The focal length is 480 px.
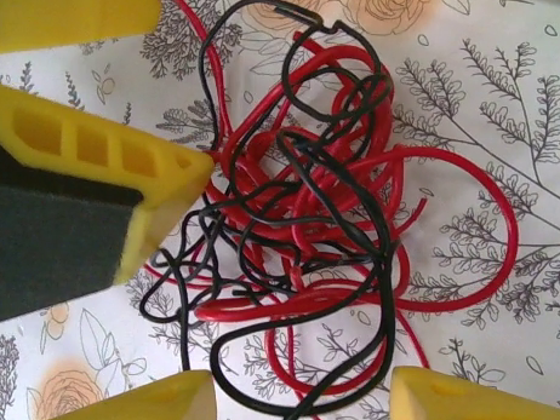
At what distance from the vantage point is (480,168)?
0.142 m

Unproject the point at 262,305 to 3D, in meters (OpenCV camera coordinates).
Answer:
(-0.005, 0.030, 0.148)

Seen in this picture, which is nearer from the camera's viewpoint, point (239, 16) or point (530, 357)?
point (530, 357)

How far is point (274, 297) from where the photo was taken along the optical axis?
15.8 cm

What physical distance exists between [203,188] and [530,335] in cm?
10.1

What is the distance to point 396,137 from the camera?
0.505 ft

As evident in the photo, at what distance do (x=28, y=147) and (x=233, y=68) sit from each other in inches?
4.14

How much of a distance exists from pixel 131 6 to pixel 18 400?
172 mm

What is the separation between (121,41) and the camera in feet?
0.690

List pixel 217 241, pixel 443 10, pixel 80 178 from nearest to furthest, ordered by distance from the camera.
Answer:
1. pixel 80 178
2. pixel 443 10
3. pixel 217 241

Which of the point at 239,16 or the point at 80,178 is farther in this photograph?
the point at 239,16

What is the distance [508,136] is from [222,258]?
104 millimetres

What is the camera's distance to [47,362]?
205mm

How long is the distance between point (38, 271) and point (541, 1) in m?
0.158

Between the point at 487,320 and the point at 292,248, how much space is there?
0.062 metres

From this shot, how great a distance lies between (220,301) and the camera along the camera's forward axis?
0.163 m

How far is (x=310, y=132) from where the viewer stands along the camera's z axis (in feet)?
0.529

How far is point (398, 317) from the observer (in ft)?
0.478

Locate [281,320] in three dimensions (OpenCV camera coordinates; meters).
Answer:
(0.001, 0.034, 0.146)

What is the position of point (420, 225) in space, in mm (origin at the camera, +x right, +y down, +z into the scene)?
(44, 5, 147)

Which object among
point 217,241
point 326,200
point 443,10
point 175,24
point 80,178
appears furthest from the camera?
point 175,24

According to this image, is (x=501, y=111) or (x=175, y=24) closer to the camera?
(x=501, y=111)

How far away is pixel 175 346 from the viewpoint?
179 millimetres
